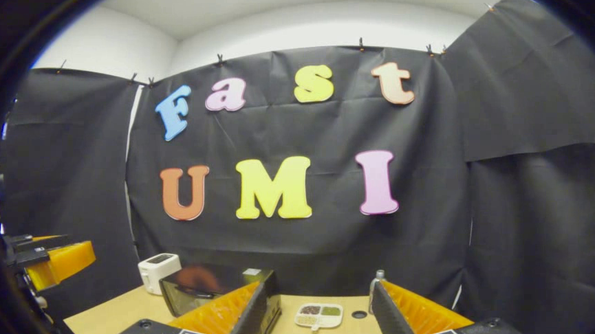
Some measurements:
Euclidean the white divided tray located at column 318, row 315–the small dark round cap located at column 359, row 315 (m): 0.14
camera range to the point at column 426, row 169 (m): 0.82
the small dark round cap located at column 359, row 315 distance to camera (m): 0.55
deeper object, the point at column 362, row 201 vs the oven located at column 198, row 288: point at column 362, row 201
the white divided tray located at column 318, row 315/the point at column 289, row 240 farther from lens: point at column 289, row 240
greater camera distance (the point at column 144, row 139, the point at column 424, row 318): point at column 144, row 139
